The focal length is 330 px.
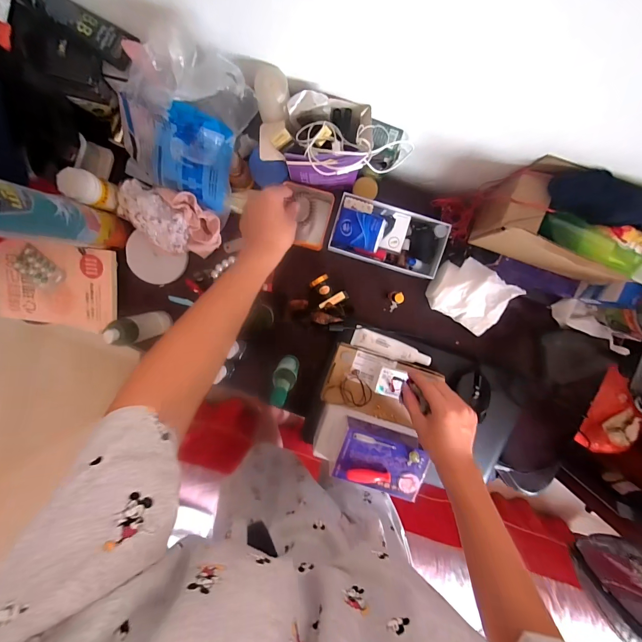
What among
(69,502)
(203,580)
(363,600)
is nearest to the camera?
(69,502)

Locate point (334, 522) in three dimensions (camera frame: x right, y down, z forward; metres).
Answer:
(0.021, 0.311, 0.503)

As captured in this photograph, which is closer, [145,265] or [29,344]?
[145,265]

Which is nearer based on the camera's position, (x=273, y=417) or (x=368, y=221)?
(x=368, y=221)

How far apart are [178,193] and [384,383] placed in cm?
45.2

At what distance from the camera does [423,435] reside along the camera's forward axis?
45.0cm

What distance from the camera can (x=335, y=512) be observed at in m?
0.543

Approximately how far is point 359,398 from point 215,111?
0.503 metres

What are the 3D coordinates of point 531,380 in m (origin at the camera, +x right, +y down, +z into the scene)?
(0.404, 0.113, 0.625)

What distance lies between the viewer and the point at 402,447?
1.726 ft

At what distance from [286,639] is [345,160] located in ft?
1.559

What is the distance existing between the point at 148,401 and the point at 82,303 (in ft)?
1.444

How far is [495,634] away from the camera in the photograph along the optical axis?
0.351 meters

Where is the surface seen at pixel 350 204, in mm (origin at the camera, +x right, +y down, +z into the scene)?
(50, -194, 544)

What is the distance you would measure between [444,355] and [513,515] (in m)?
1.148

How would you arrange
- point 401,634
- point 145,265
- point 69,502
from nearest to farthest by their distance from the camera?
point 69,502
point 401,634
point 145,265

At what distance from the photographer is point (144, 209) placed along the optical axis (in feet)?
1.735

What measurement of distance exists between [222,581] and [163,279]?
1.693 feet

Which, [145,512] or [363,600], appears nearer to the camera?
[145,512]

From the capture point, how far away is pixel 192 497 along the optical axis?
93.8 cm

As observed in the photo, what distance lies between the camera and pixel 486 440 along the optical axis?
2.111 feet

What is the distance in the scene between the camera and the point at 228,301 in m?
0.367

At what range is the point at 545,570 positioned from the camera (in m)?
1.087
